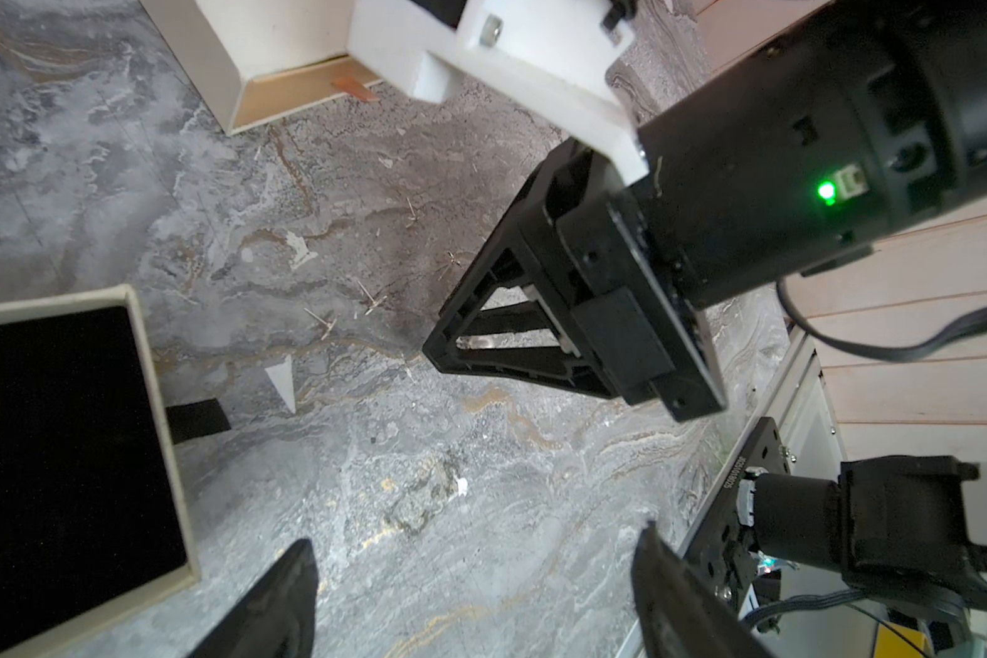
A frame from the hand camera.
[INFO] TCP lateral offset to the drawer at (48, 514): 10.3 centimeters left
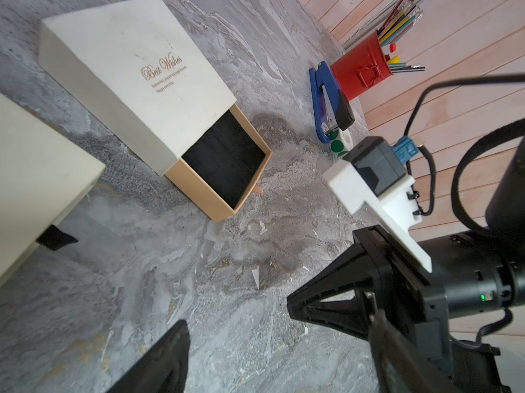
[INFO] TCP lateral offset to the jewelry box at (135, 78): 9.4 centimeters left
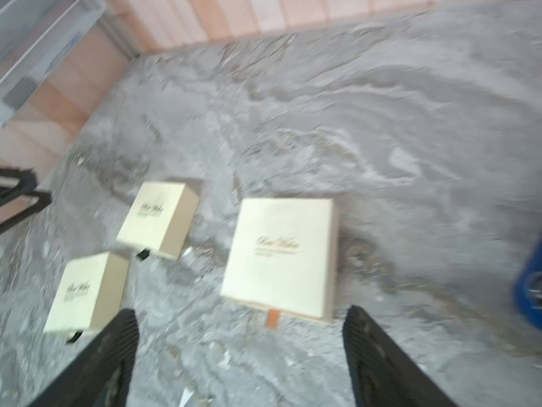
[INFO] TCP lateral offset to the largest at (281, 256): 3.2 centimeters right
